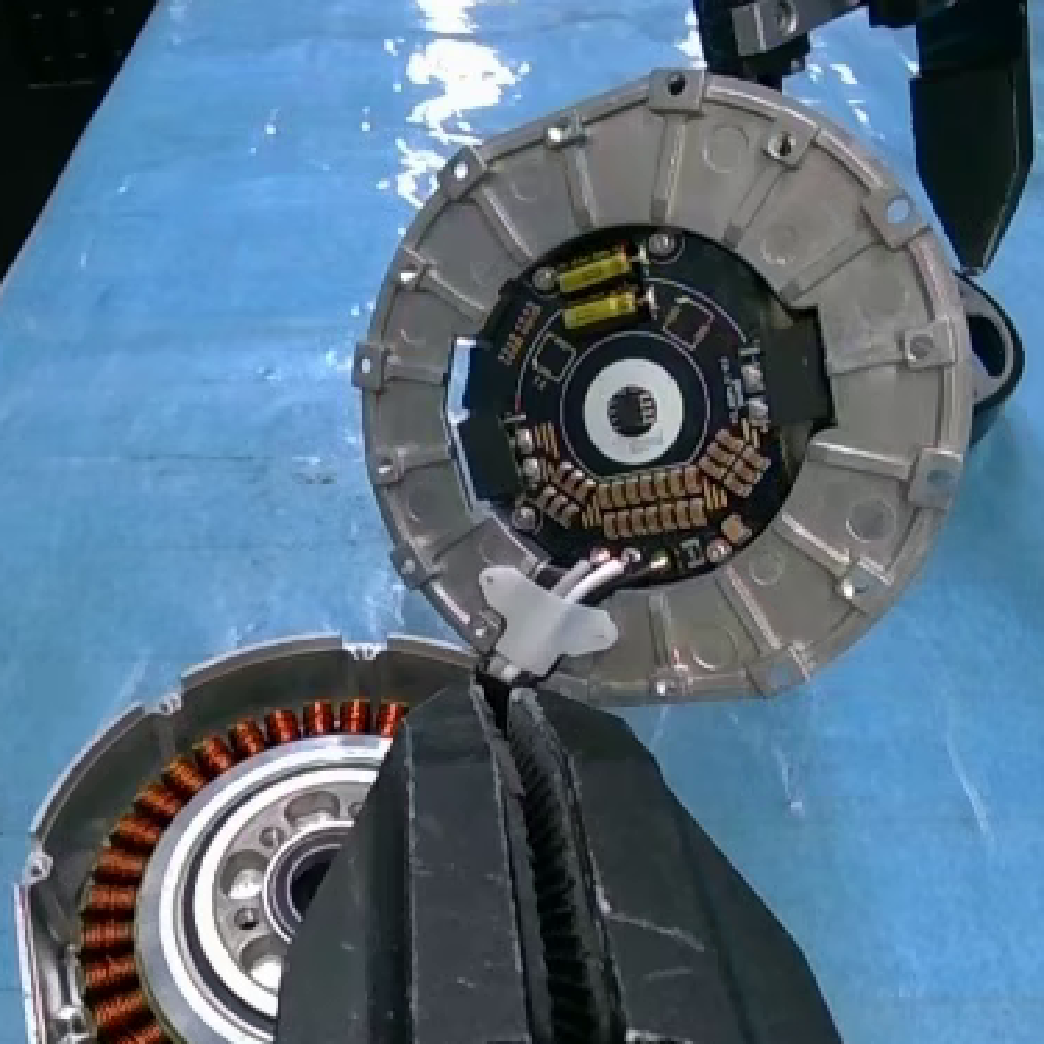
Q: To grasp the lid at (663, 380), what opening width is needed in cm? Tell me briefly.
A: It's about 9.1 centimetres across.
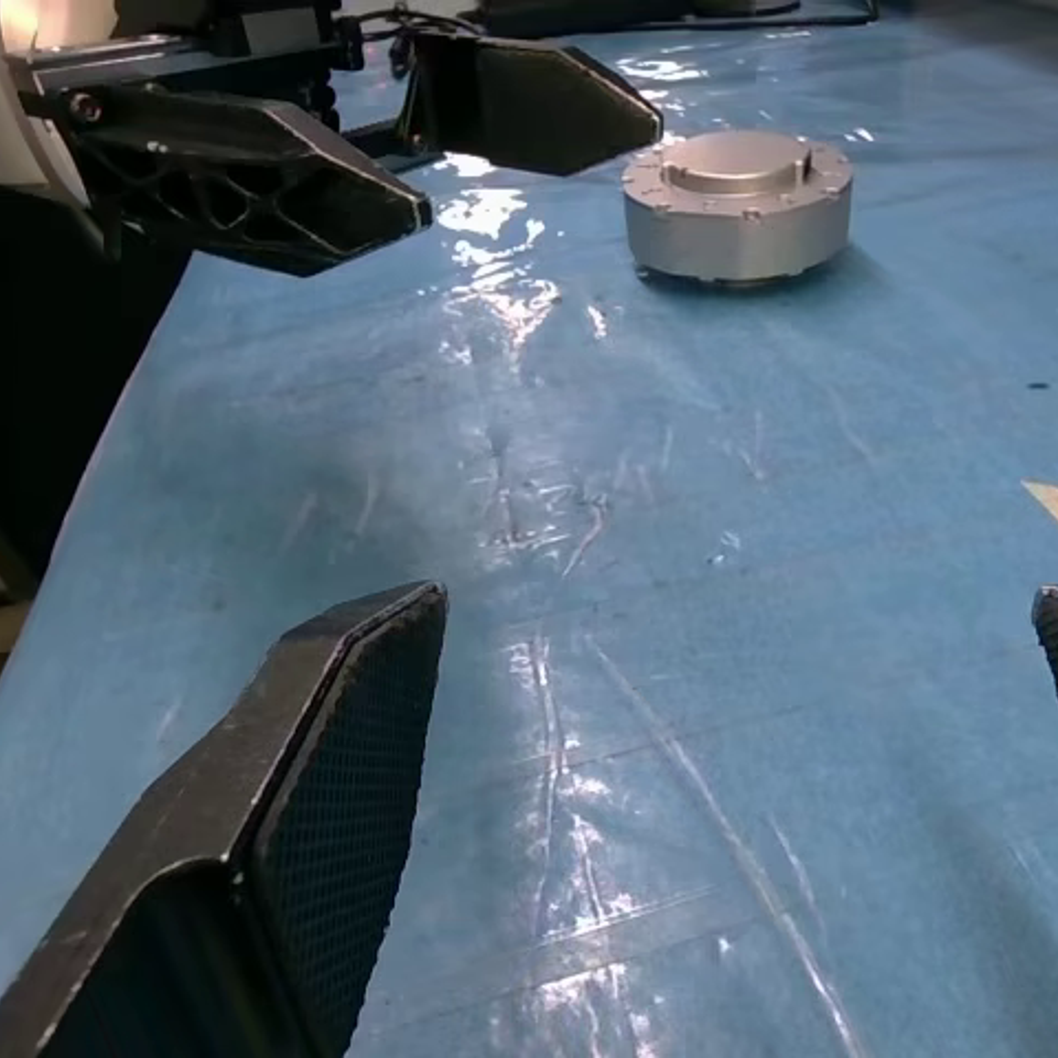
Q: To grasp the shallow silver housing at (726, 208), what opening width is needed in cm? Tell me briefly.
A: It's about 8.6 centimetres across.
